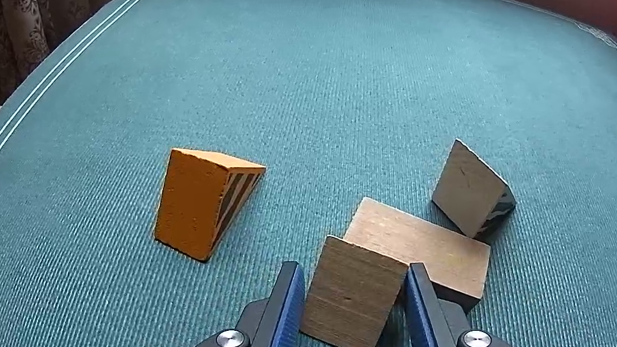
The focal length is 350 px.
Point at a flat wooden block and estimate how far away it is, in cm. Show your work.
Pixel: (436, 250)
Edge pixels: (354, 213), (485, 279)
Span in the image = √((485 - 354)² + (279 - 213)²) = 147 px
Actual span ≈ 6.0 cm
Depth = focal length × actual span / span in the image = 350 × 6.0 / 147 = 14.3 cm
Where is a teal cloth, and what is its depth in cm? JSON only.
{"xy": [350, 64], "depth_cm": 25.1}
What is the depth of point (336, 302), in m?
0.118
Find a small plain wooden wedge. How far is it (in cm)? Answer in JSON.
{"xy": [350, 306], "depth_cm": 11.7}
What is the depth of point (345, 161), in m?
0.185
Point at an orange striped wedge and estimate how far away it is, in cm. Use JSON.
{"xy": [203, 203], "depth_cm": 13.4}
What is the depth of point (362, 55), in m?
0.264
